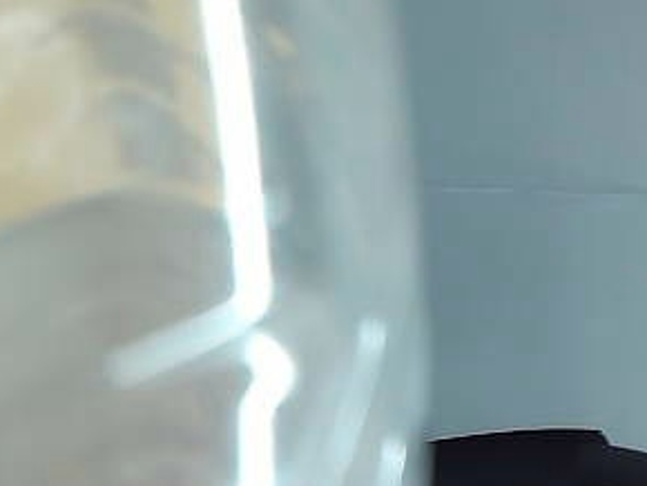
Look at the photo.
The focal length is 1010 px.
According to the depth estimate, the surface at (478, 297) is 1.71 meters from the camera.
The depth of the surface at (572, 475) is 1.31 meters.
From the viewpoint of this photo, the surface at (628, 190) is 1.61 meters away.
